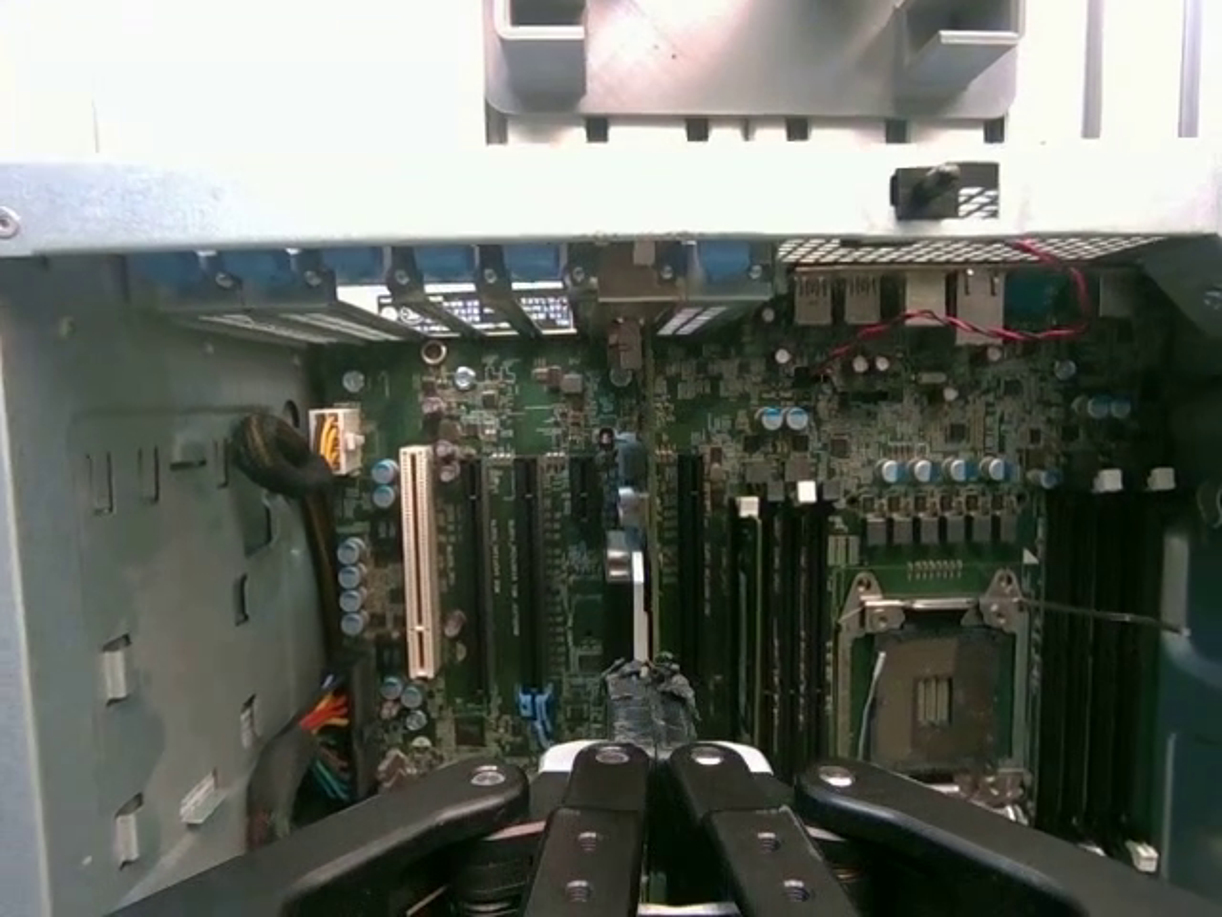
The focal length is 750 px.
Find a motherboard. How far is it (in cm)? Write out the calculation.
Location: (783, 511)
Edges: (337, 523), (1106, 534)
Size in the image = √((1106 − 337)² + (534 − 523)²) = 769 px
Actual size ≈ 29.8 cm
Depth = focal length × actual size / size in the image = 750 × 29.8 / 769 = 29.1 cm
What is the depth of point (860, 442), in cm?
28.7
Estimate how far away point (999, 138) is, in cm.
29.7
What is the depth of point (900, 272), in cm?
25.3
